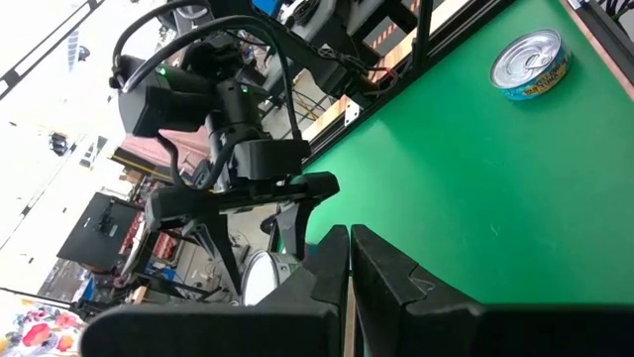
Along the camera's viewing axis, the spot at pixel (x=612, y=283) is 26.2cm out.
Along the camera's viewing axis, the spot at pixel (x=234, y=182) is 29.6cm out.
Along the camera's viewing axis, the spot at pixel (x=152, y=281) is 304.6cm out.
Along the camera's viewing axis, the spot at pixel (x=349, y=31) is 88.5cm out.
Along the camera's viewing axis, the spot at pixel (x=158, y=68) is 27.3cm out.
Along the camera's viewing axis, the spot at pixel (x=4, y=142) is 377.6cm out.
